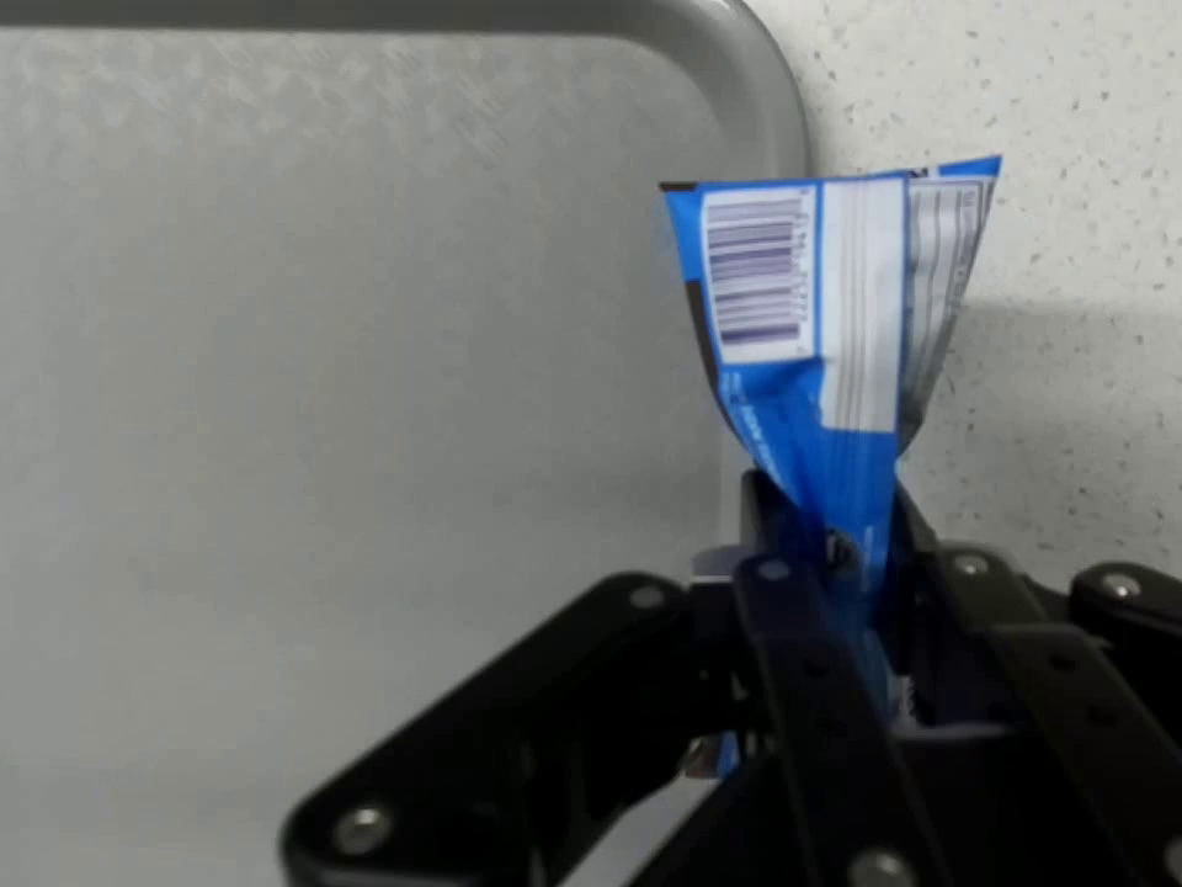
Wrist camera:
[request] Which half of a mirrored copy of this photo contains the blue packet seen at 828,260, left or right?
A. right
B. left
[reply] B.
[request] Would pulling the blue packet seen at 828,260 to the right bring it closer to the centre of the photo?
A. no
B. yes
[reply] A.
